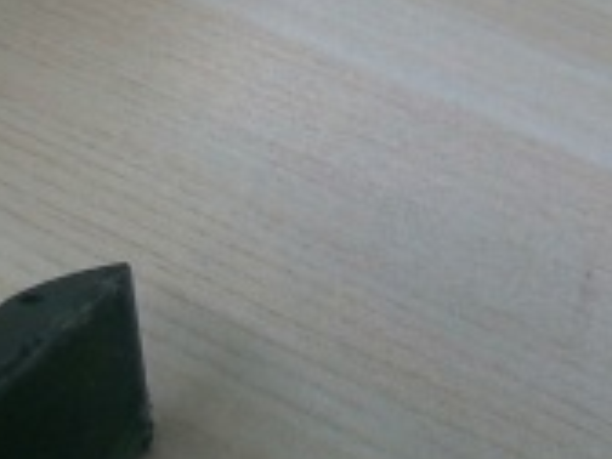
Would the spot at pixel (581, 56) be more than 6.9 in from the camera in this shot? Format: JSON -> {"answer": false}
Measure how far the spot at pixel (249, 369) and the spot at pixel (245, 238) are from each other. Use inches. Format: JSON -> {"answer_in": 0.8}
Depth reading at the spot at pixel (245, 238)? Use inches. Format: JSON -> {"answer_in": 4.5}
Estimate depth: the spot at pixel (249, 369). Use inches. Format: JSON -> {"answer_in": 4.2}
